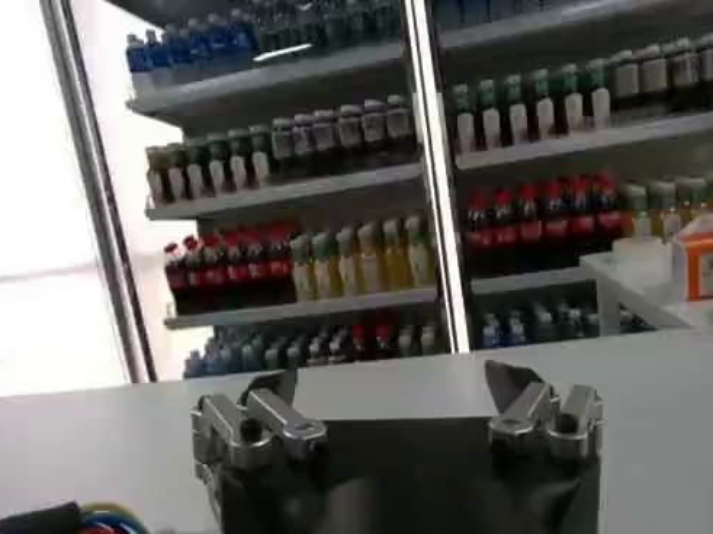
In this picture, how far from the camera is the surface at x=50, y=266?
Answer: Approximately 244.5 cm
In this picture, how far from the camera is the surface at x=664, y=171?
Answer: Approximately 152.9 cm
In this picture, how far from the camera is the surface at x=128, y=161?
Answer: Approximately 225.5 cm
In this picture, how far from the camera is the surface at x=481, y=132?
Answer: Approximately 137.3 cm
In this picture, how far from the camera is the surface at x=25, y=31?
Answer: Approximately 224.2 cm
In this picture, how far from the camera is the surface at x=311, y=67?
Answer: Approximately 142.7 cm
